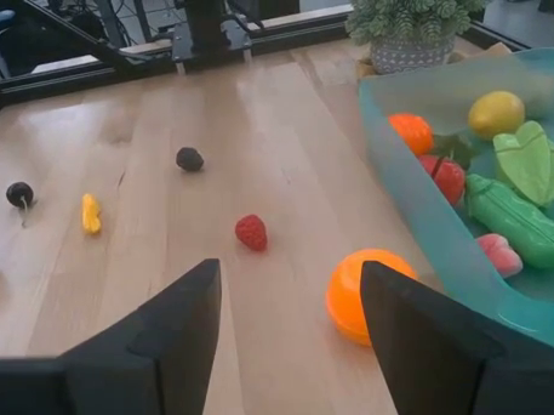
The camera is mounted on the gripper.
Query: Whether the round orange toy fruit at pixel (411, 126) is to the gripper's right. Reply YES or NO.
Result: YES
Query: What's the camera depth reading for the dark berry at pixel (188, 157)? Reply in plain English.
Result: 39.0 cm from the camera.
Query: How far do I need to slide sideways to line up with the raspberry at pixel (250, 226)? Reply in plain English.
Result: Estimate: 1.8 cm to the left.
Query: How much do the fingers need to go left or right to get in line with the dark berry at pixel (188, 157)? Reply in plain English.
Result: Something like 8.1 cm to the left.
Query: Quick check: fingertips to the round orange toy fruit at pixel (411, 126), along the approach axis, how far? Reply in plain English.
Result: That'd be 24.8 cm.
